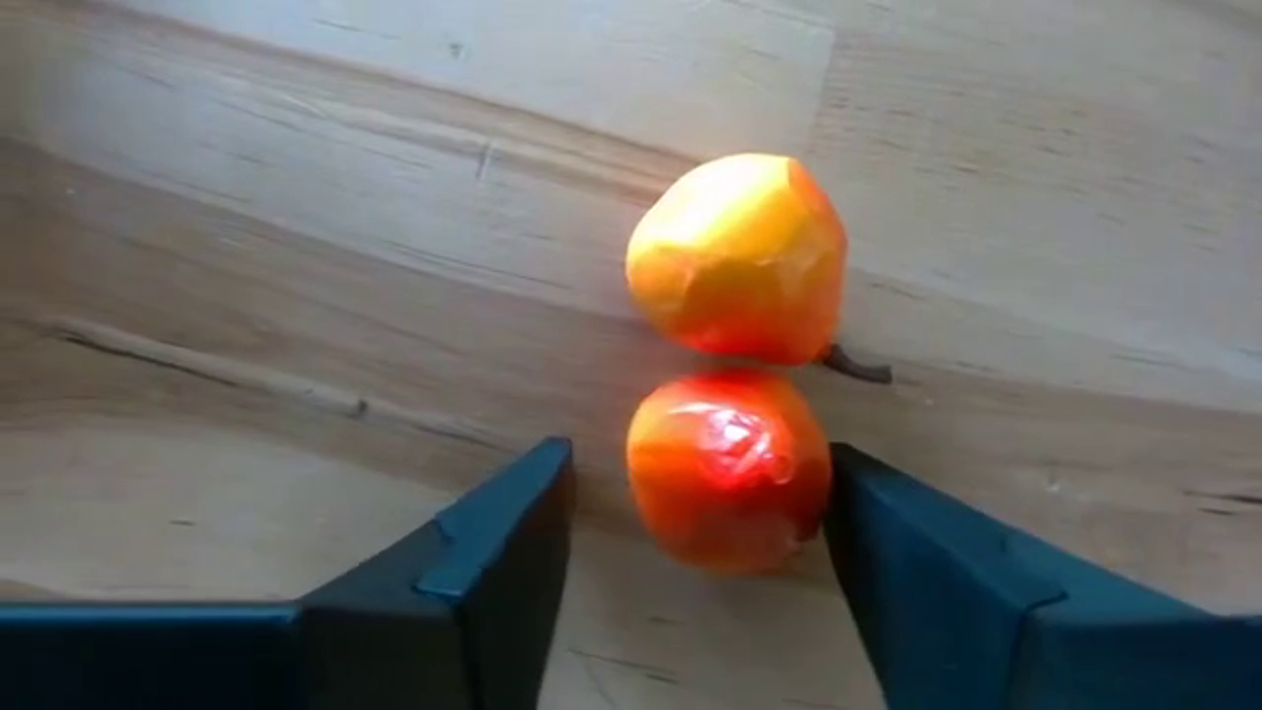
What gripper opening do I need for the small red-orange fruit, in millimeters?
27 millimeters.
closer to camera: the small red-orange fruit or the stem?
The small red-orange fruit.
